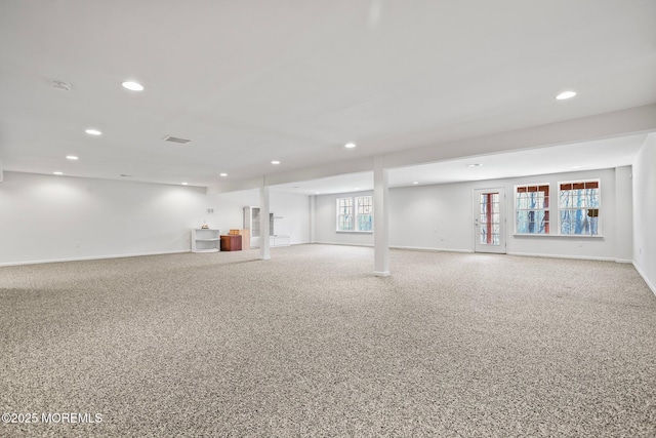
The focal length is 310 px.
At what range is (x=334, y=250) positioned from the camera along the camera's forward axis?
11.1 m

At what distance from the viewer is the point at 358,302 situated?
4250 millimetres

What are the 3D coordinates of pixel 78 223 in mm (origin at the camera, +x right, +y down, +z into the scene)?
(-7293, 120, 8992)

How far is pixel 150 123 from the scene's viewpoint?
13.5ft

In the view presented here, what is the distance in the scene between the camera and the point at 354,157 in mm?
6445

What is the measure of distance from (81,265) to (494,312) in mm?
9376

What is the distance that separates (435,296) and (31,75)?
16.9ft

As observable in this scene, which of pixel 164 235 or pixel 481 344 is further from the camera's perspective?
pixel 164 235

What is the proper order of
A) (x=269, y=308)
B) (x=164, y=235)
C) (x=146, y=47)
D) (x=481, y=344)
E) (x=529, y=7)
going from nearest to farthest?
1. (x=529, y=7)
2. (x=146, y=47)
3. (x=481, y=344)
4. (x=269, y=308)
5. (x=164, y=235)

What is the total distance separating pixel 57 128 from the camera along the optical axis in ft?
14.3

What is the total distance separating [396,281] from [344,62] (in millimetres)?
4068

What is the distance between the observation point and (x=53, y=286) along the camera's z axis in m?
5.34

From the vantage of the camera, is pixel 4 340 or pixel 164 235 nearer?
pixel 4 340

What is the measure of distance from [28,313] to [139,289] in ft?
4.69

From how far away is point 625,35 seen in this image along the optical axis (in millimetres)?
2193

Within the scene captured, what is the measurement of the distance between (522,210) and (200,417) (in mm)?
10354

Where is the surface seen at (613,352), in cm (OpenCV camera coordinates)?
(244, 114, 263)

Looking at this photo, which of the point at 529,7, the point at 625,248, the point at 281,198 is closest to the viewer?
the point at 529,7

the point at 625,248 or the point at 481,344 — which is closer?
the point at 481,344

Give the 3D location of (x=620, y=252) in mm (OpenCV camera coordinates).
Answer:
(7470, 863, 7855)

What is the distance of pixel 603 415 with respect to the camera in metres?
1.79

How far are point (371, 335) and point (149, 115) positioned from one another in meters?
3.66

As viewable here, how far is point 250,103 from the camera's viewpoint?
3.41 m
